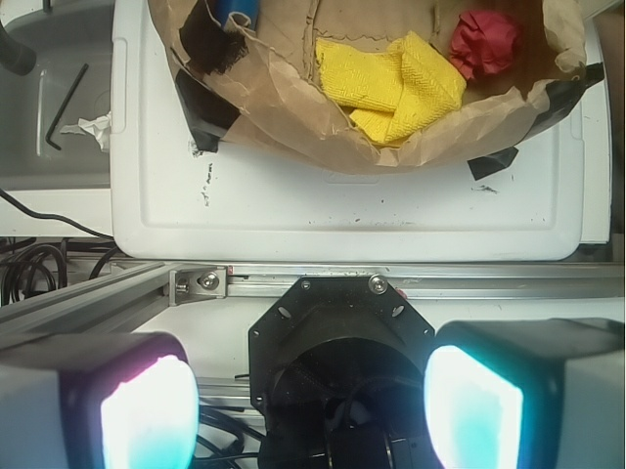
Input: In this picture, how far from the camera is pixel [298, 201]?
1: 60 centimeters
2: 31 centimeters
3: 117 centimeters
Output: 2
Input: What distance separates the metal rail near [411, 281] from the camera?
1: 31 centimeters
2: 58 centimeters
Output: 1
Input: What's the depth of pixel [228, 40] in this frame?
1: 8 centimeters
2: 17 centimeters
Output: 2
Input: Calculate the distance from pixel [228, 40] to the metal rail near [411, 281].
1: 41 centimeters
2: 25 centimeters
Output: 2
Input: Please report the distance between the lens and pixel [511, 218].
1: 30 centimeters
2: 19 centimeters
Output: 1
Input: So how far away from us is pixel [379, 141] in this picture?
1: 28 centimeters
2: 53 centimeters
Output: 1
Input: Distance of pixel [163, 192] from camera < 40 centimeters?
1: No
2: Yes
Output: 2
